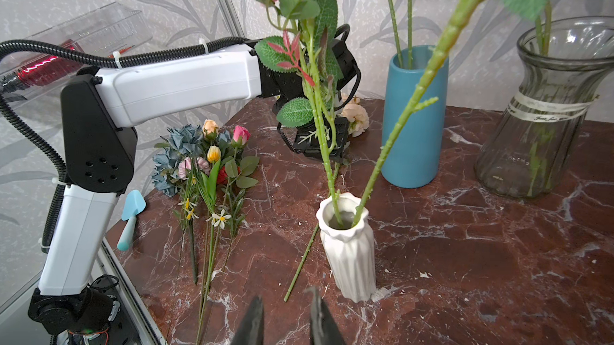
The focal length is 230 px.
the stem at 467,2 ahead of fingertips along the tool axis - 5.6 cm
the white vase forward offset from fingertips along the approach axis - 11.9 cm
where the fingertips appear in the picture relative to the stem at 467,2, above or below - below
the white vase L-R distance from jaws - right by 6.3 cm
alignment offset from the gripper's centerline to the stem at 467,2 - right by 7.6 cm / up by 10.6 cm
